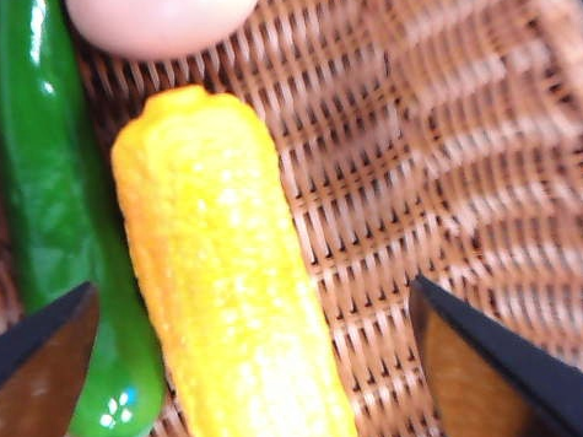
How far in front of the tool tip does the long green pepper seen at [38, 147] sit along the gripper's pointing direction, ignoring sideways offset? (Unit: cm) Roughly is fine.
4 centimeters
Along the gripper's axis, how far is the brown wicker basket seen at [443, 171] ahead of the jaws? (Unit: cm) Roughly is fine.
8 centimeters
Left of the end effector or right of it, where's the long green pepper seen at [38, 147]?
Left
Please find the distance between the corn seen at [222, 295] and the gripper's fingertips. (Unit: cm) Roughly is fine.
2 centimeters
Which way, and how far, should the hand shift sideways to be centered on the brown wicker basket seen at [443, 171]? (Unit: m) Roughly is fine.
0.07 meters right
